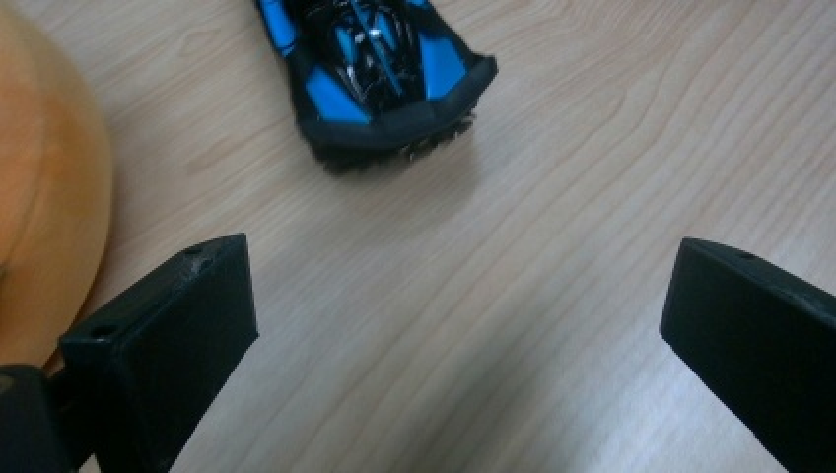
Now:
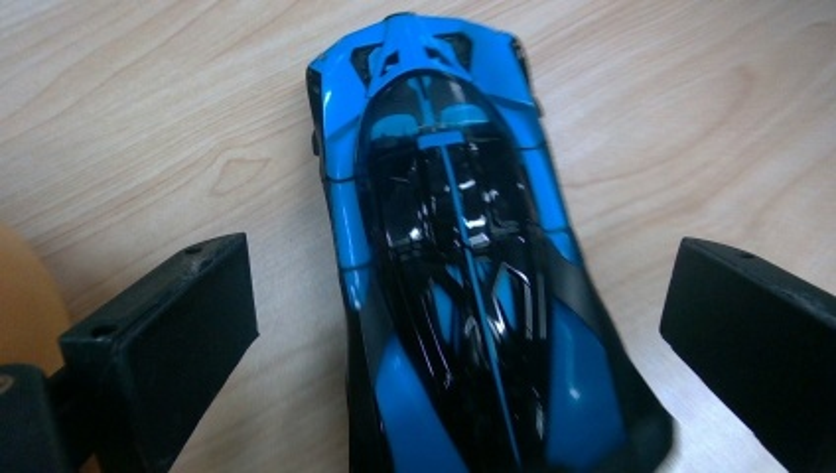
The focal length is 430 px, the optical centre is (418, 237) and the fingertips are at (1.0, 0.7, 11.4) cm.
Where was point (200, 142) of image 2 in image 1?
[165, 28]
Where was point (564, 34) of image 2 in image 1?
out of view
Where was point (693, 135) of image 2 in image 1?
out of view
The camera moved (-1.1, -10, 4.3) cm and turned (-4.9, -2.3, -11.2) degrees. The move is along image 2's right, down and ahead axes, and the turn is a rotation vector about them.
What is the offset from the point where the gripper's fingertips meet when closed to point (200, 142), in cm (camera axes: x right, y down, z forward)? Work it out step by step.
Same point in image 1: (165, 28)
Lens distortion: small
Without the rotation = (165, 28) rotated by (4.9, 2.3, 11.2) degrees = (225, -60)
Parallax in y = -60 - 142 = -202 px
Pixels from centre = -60 - 237 = -297 px
Depth = (focal length × move down - pixels from centre × move ahead) / parallax = (430 × (-10) - (-297) × 4.3) / (-202) = (-4300 - (-1277.1)) / (-202) = -3022.9 / (-202) = 15.0 cm
Right of the camera = (x - centre x) × depth / focal length = (200 - 418) × 15.0 / 430 = -7.6 cm
Down from the camera = (y - centre y) × depth / focal length = (142 - 237) × 15.0 / 430 = -3.3 cm
From the fingertips = (right, down, depth) - fingertips = (-7.6, -3.3, 15.0) - (1.0, 0.7, 11.4) = (-8.6, -4.0, 3.6) cm
Is that point where the fingertips would close? no
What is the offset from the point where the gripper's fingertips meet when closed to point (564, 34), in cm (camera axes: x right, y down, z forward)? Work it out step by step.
Same point in image 1: out of view, so can't triangulate
Depth ≈ 16.2 cm
Right of the camera = (x - centre x) × depth / focal length = (564 - 418) × 16.2 / 430 = 5.5 cm
Down from the camera = (y - centre y) × depth / focal length = (34 - 237) × 16.2 / 430 = -7.6 cm
From the fingertips = (right, down, depth) - fingertips = (5.5, -7.6, 16.2) - (1.0, 0.7, 11.4) = (4.5, -8.3, 4.8) cm
Is that point where the fingertips would close? no
